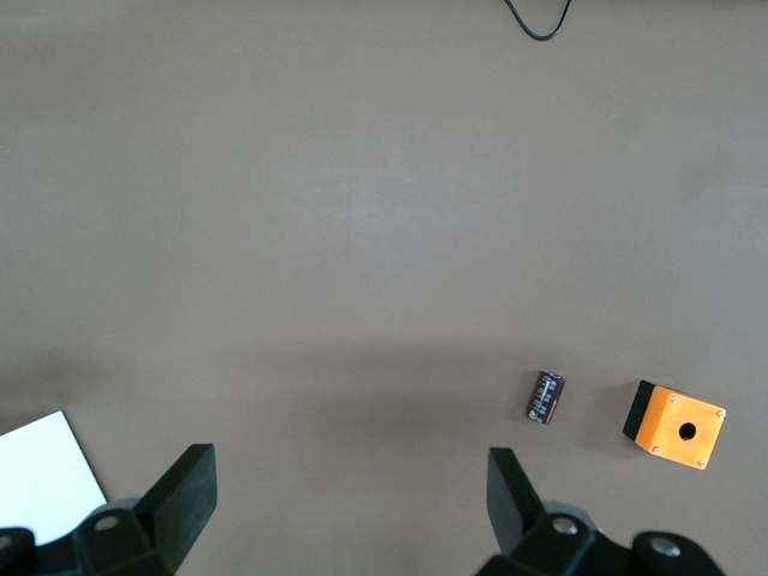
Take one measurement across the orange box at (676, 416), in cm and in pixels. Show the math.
Physical size ≈ 7.8 cm
Opposite edges: (662, 456), (684, 395)
Size in pixels = sqrt((684 - 662)^2 + (456 - 395)^2) = 65 px
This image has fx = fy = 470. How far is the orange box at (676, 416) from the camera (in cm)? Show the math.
Distance = focal length * physical size / size in pixels = 470 * 7.8 / 65 = 56.4 cm
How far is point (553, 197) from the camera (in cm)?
58.8
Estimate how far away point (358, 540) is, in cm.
62.1
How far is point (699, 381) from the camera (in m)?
0.606
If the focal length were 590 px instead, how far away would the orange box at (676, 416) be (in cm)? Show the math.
Distance = focal length * physical size / size in pixels = 590 * 7.8 / 65 = 70.8 cm
